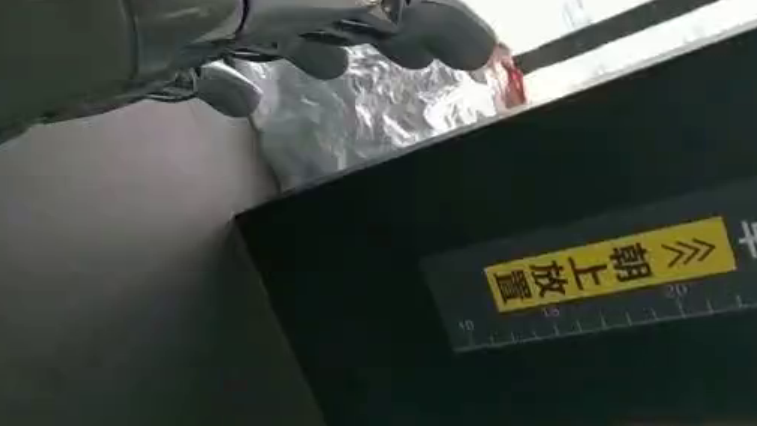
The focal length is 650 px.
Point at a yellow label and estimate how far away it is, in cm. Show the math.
Position in the image: (682, 252)
Endpoints: (492, 292), (729, 243)
Span in the image = √((729 − 492)² + (292 − 243)²) = 242 px
Real span ≈ 8.5 cm
Depth = focal length × real span / span in the image = 650 × 8.5 / 242 = 22.8 cm
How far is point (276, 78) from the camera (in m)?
0.369
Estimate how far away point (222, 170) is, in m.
0.321
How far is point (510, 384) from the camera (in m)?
0.271
